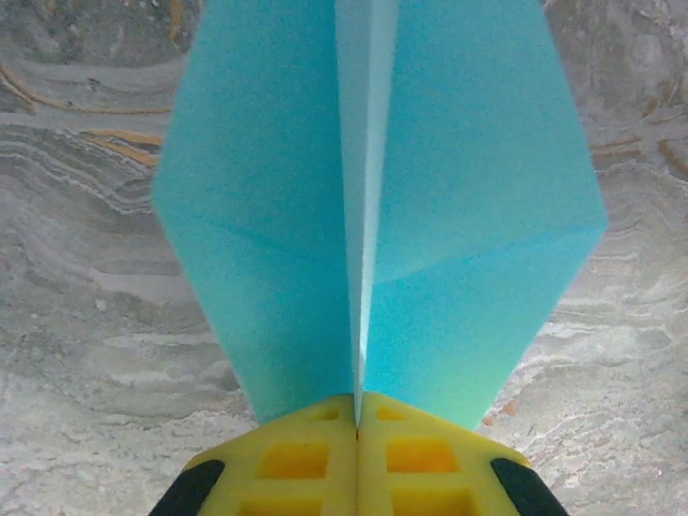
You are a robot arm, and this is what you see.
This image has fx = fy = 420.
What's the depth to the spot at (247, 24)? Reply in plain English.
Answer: The estimated depth of the spot at (247, 24) from the camera is 0.089 metres.
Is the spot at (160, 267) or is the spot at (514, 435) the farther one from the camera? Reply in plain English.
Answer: Checking the spot at (160, 267) against the spot at (514, 435), the farther from the camera turns out to be the spot at (514, 435).
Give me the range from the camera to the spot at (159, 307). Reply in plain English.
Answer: By my estimate, the spot at (159, 307) is 0.103 metres from the camera.
